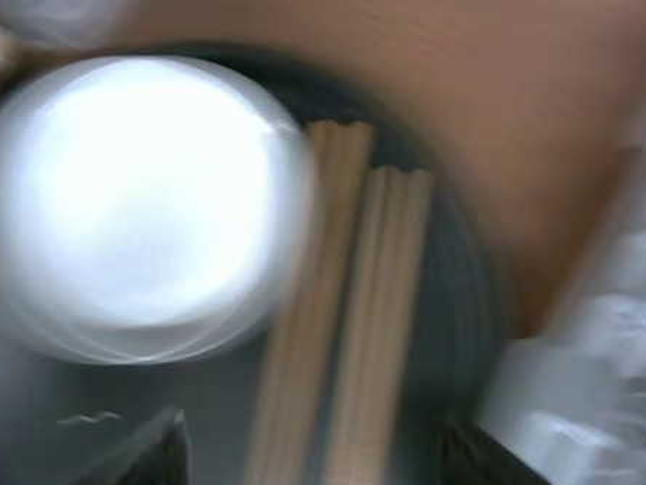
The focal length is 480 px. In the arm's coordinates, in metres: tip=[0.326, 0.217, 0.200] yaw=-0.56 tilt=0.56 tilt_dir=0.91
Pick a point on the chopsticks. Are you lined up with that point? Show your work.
Chopsticks: at (350, 322)
Spot straight below the gripper: (291, 358)
Error right in the picture ~ 0.037 m
Error up in the picture ~ 0.022 m
Picture right, in the arm's axes = (cos(yaw), sin(yaw)) = (cos(-0.56), sin(-0.56)) = (0.847, -0.531)
Picture up, in the arm's axes = (-sin(yaw), cos(yaw)) = (0.531, 0.847)
Move = error right * picture right + error up * picture up = 0.037 * (0.847, -0.531) + 0.022 * (0.531, 0.847) = (0.043, -0.001) m
New position = tip + move = (0.326, 0.217) + (0.043, -0.001) = (0.369, 0.216) m
Distance to move = sqrt(0.043**2 + (-0.001)**2) = 0.043 m
Lined up (within 0.02 m)? 0.043 >= 0.02, so no
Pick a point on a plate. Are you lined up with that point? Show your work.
Plate: at (132, 205)
Spot straight below the gripper: (291, 358)
Error right in the picture ~ -0.104 m
Error up in the picture ~ 0.096 m
Picture right, in the arm's axes = (cos(yaw), sin(yaw)) = (cos(-0.56), sin(-0.56)) = (0.847, -0.531)
Picture up, in the arm's axes = (-sin(yaw), cos(yaw)) = (0.531, 0.847)
Move = error right * picture right + error up * picture up = -0.104 * (0.847, -0.531) + 0.096 * (0.531, 0.847) = (-0.037, 0.137) m
New position = tip + move = (0.326, 0.217) + (-0.037, 0.137) = (0.289, 0.354) m
Distance to move = sqrt((-0.037)**2 + 0.137**2) = 0.142 m
Lined up (within 0.02 m)? 0.142 >= 0.02, so no
